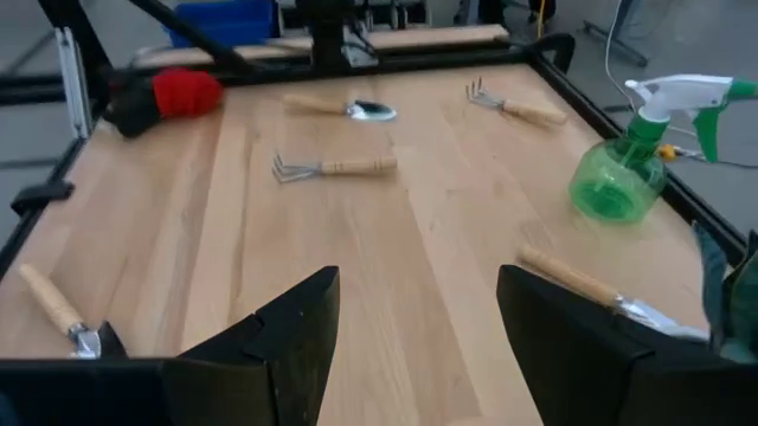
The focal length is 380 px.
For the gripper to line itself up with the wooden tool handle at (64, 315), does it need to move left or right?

Left.

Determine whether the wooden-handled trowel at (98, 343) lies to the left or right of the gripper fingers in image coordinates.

Left.

